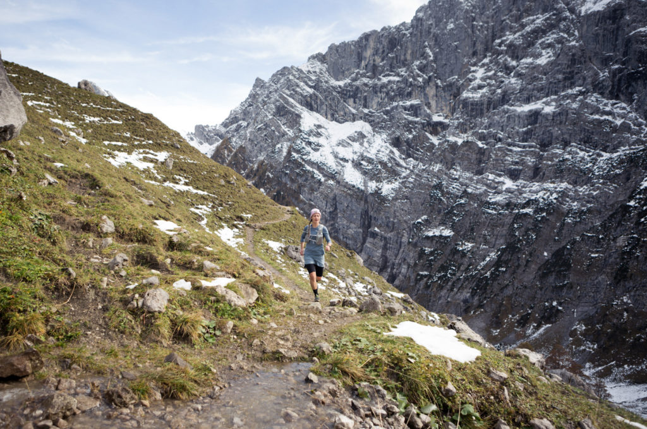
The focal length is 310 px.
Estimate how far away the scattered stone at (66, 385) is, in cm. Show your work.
Edges: (57, 384), (76, 384)
Actual size: about 24.9 cm
Apparent size = 76 - 57 = 19 px
Depth = focal length * actual size / apparent size = 310 * 24.9 / 19 = 406.3 cm
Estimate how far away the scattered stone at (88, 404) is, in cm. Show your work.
Edges: (76, 402), (99, 402)
Actual size: about 28.2 cm
Apparent size = 99 - 76 = 23 px
Depth = focal length * actual size / apparent size = 310 * 28.2 / 23 = 380.1 cm
